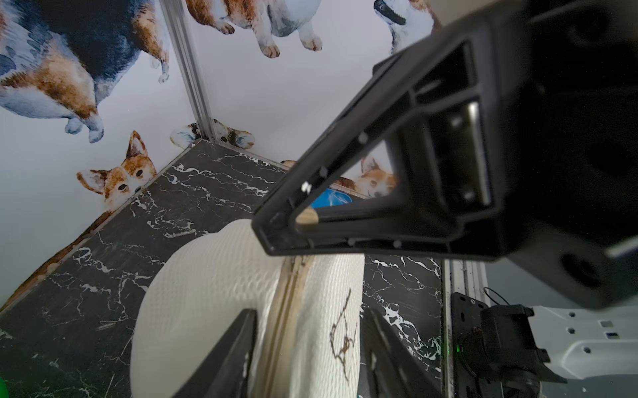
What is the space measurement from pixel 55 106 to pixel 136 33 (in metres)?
0.200

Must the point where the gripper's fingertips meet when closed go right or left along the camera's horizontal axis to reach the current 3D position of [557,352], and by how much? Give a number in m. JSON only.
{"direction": "right", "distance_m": 0.296}

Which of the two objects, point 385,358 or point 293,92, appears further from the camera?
point 293,92

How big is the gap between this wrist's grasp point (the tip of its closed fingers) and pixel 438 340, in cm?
44.1

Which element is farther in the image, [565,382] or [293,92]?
[293,92]

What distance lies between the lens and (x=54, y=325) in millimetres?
361

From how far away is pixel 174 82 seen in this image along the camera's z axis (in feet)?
1.846

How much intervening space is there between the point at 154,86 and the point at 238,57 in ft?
0.672

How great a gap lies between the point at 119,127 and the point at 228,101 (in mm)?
255

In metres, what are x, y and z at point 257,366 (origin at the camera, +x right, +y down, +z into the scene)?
(-0.020, 0.058, 0.081)

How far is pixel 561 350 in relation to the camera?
26.6 centimetres

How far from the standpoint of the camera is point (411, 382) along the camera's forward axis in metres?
0.060

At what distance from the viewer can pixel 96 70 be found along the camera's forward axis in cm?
40.5

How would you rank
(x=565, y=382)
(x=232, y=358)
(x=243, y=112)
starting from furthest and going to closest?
(x=243, y=112) → (x=565, y=382) → (x=232, y=358)

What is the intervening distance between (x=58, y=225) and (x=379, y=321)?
1.991 ft

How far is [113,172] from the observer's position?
1.605 feet

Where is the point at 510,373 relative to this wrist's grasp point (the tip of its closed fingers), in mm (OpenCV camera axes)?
(272, 180, 210)

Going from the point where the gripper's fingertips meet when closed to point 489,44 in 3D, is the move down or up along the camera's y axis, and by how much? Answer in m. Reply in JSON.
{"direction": "up", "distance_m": 0.090}

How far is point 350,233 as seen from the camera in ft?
0.286

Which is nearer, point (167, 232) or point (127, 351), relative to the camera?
point (127, 351)

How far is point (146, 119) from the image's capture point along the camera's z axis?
524 mm

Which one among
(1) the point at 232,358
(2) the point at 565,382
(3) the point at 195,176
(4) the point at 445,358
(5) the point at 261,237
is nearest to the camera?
(1) the point at 232,358

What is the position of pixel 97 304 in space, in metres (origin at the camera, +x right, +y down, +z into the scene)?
(-0.371, 0.178, 0.385)

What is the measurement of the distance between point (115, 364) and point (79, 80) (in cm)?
44.6

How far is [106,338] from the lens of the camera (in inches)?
14.09

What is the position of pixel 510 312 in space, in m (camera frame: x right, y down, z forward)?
(0.284, 0.158, 0.318)
